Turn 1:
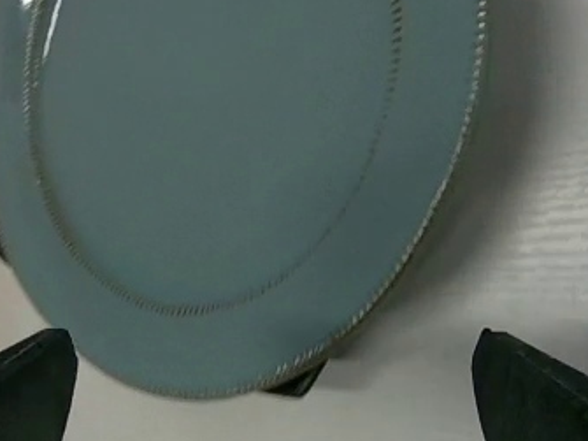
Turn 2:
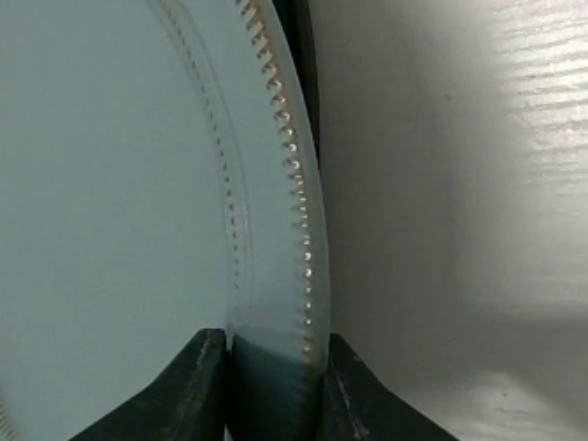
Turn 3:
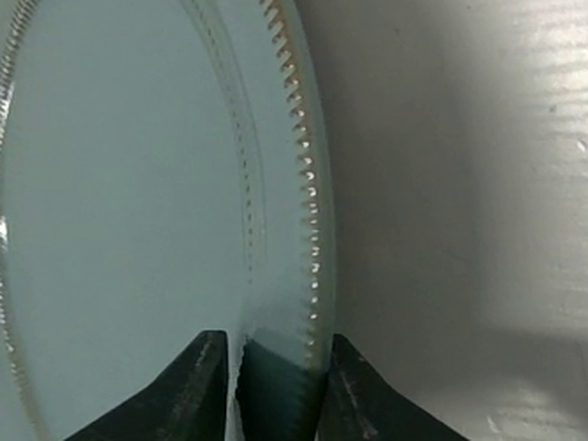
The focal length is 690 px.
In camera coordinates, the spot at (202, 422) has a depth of 10.5 cm.
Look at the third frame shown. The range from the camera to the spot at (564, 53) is 13.5 cm.
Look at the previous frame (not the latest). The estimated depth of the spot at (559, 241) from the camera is 13.8 cm.
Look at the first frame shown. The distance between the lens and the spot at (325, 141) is 20.3 cm.
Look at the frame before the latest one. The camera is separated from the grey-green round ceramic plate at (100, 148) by 18.3 cm.
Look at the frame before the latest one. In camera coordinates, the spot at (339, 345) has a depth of 13.0 cm.
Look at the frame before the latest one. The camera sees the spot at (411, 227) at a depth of 15.7 cm.
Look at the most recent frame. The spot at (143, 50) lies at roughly 18.4 cm from the camera.
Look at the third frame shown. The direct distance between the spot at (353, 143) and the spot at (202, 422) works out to 8.7 cm.
